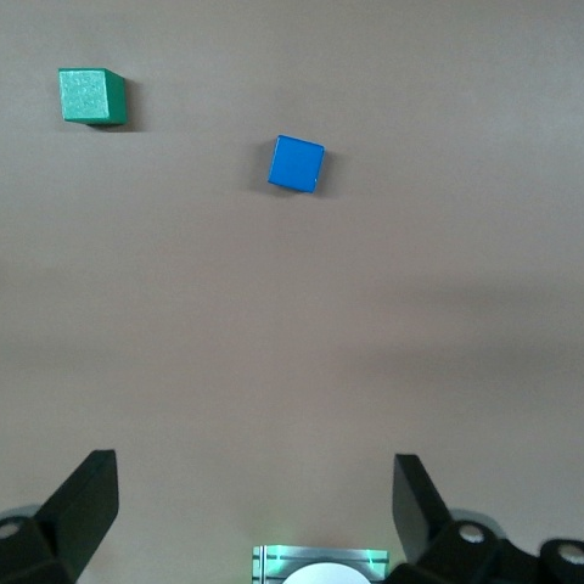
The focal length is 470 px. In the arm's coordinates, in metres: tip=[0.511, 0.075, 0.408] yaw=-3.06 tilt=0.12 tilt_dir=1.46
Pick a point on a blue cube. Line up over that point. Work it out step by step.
Blue cube: at (296, 163)
Spot straight below the gripper: (287, 263)
Offset right in the image ~ 0.011 m
Offset up in the image ~ 0.114 m
Image right, in the arm's axes = (cos(yaw), sin(yaw)) = (cos(-3.06), sin(-3.06)) = (-0.997, -0.082)
Image up, in the arm's axes = (-sin(yaw), cos(yaw)) = (0.082, -0.997)
Move = offset right * image right + offset up * image up = 0.011 * (-0.997, -0.082) + 0.114 * (0.082, -0.997) = (-0.002, -0.115) m
New position = tip + move = (0.511, 0.075) + (-0.002, -0.115) = (0.509, -0.040) m
Distance to move = sqrt((-0.002)**2 + (-0.115)**2) = 0.115 m
Lined up before the move (within 0.02 m)? 0.115 >= 0.02, so no
